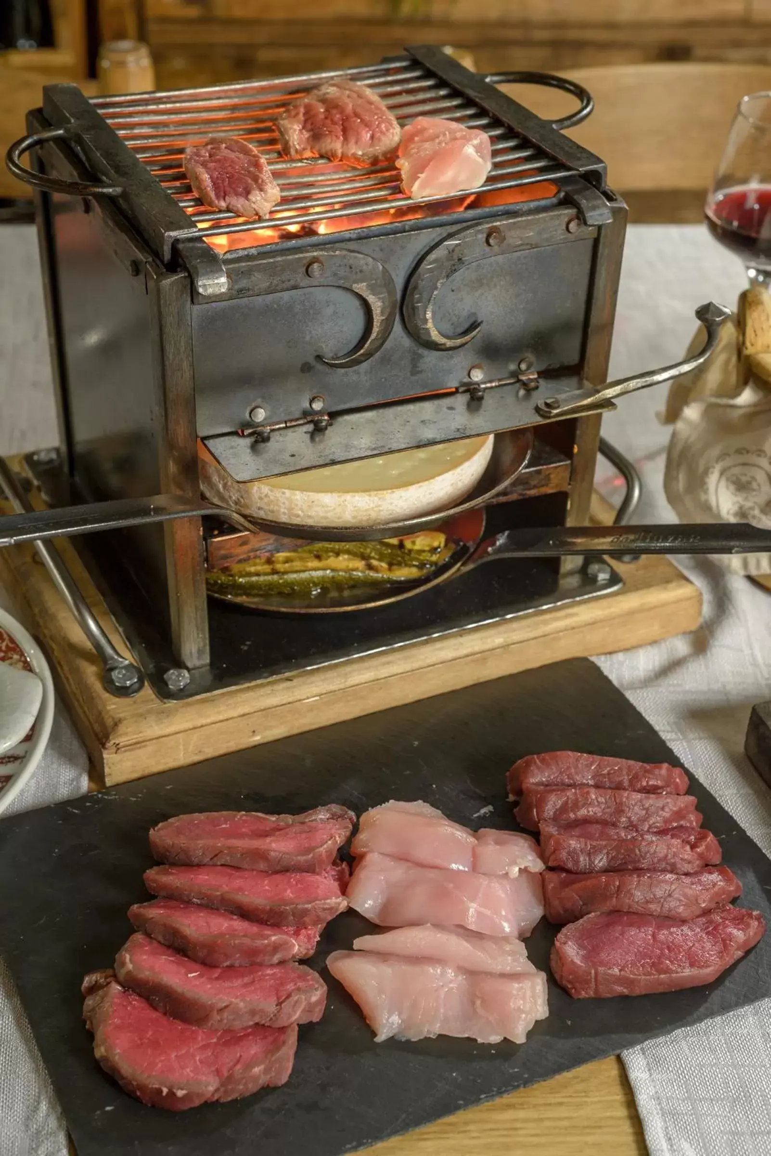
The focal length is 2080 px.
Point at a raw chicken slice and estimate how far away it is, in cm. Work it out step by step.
Pixel: (438, 998)
Endpoints: (331, 972), (546, 1014)
Apparent size = √((546 − 331)² + (1014 − 972)²) = 219 px
True size ≈ 8.7 cm
Depth = focal length × true size ÷ apparent size = 2080 × 8.7 ÷ 219 = 82.6 cm
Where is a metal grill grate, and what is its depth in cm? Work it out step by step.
Pixel: (311, 177)
Endpoints: (113, 128), (570, 170)
Apparent size = √((570 − 113)² + (170 − 128)²) = 459 px
True size ≈ 20.7 cm
Depth = focal length × true size ÷ apparent size = 2080 × 20.7 ÷ 459 = 93.8 cm
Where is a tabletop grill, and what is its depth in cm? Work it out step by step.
Pixel: (312, 342)
Endpoints: (62, 407), (616, 259)
Apparent size = √((616 − 62)² + (407 − 259)²) = 573 px
True size ≈ 25.2 cm
Depth = focal length × true size ÷ apparent size = 2080 × 25.2 ÷ 573 = 91.5 cm
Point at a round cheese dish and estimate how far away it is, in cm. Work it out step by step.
Pixel: (355, 487)
Endpoints: (210, 501), (482, 473)
Apparent size = √((482 − 210)² + (501 − 473)²) = 273 px
True size ≈ 12.3 cm
Depth = focal length × true size ÷ apparent size = 2080 × 12.3 ÷ 273 = 93.7 cm
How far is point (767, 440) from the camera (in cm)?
101.0
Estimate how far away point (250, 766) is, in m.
0.94
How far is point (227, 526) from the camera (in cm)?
92.3
